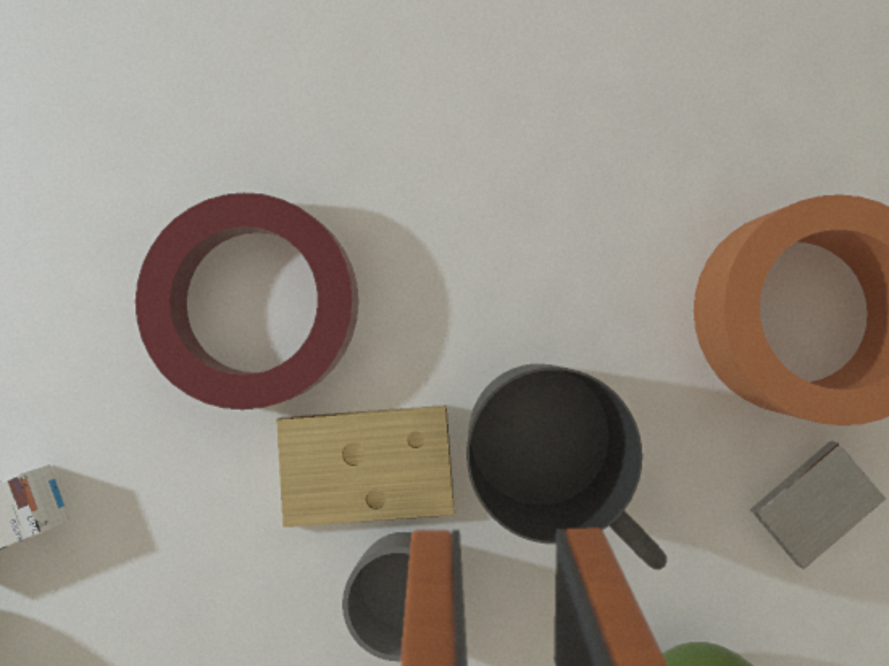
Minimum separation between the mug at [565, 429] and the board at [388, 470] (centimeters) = 1.0
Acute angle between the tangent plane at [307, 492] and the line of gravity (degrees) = 90
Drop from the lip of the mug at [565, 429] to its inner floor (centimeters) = 6.5
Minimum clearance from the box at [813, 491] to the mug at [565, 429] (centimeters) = 6.1
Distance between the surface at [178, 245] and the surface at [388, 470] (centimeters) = 15.9
